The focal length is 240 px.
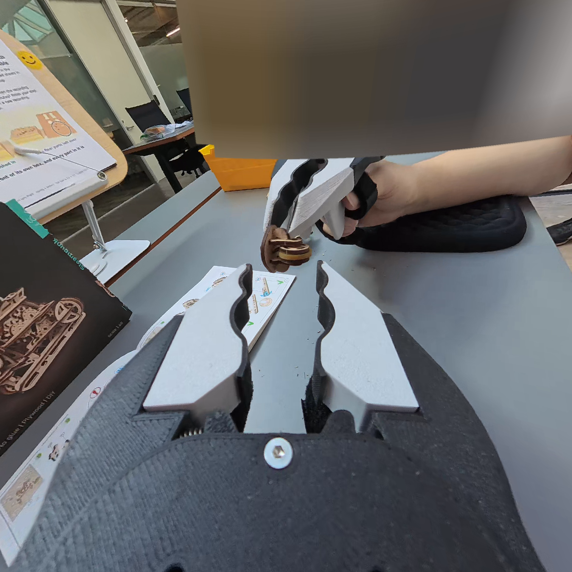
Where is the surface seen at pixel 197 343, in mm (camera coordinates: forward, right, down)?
(81, -30, 19)

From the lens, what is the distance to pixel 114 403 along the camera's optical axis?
0.209 ft

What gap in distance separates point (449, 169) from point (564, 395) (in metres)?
0.222

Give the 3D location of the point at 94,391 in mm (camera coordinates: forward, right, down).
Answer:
(235, -188, 103)

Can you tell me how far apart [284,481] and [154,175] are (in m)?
5.499

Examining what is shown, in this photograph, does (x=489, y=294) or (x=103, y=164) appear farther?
(x=103, y=164)

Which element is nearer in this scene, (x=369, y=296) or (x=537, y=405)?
(x=537, y=405)

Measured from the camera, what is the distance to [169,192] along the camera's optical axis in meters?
3.764

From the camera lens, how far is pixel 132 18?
399.3 cm

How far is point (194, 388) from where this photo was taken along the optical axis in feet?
0.221

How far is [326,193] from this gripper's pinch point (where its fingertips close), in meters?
0.054

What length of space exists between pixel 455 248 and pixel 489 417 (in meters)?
0.173

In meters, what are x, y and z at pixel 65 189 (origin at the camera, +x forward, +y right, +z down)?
(0.354, -0.326, -0.142)

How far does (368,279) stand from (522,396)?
0.151 metres

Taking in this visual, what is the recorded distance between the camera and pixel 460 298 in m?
0.222

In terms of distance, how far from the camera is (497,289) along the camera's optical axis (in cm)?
21.9

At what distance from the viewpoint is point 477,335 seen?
19.4 centimetres

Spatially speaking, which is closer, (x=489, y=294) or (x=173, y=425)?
(x=173, y=425)

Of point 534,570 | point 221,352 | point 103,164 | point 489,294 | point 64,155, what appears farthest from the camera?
point 103,164

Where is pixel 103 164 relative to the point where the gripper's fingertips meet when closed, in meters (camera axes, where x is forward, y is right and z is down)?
(0.248, -0.304, -0.189)

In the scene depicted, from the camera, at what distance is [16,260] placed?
221 millimetres

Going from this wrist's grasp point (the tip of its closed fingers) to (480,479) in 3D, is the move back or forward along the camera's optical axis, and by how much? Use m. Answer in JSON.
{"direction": "back", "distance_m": 0.103}

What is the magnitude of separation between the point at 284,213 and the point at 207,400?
13.8 centimetres

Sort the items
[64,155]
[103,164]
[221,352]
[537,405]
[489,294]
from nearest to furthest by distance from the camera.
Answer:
[221,352] → [537,405] → [489,294] → [64,155] → [103,164]

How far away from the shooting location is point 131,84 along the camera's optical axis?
4.024 m

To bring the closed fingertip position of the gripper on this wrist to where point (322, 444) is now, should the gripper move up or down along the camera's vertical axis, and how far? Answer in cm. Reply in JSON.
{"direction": "down", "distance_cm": 4.8}

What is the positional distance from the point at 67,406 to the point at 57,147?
14.63 inches
